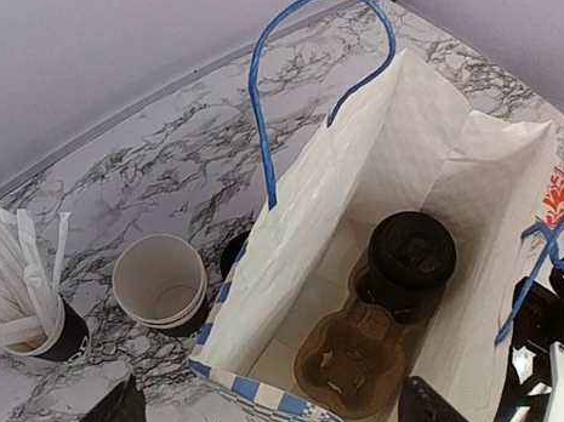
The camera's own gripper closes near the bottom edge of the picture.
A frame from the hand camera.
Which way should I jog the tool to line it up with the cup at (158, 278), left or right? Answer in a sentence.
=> Aligning the TCP with the cup at (158, 278) requires a shift to the left.
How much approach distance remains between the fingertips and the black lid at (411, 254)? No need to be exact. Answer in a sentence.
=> The forward offset of the black lid at (411, 254) from the gripper's fingertips along the gripper's pointing direction is 0.24 meters.
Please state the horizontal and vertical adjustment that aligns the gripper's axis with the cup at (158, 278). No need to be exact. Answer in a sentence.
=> In the gripper frame, pointing the fingers straight at the cup at (158, 278) calls for a shift of 0.12 meters to the left and 0.18 meters down.
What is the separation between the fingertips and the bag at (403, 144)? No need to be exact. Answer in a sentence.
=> The gap from the gripper tips to the bag is around 0.31 meters.
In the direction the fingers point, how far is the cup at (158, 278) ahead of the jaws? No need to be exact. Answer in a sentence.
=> Counting only the direction the gripper points, the cup at (158, 278) is ahead of the jaw tips by 0.29 meters.
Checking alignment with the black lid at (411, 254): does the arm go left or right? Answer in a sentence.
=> The black lid at (411, 254) is positioned to the gripper's right.
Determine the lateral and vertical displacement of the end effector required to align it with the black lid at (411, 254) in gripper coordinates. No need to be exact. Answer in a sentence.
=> The sideways and vertical offset from the gripper's axis to the black lid at (411, 254) is 0.13 meters to the right and 0.12 meters down.
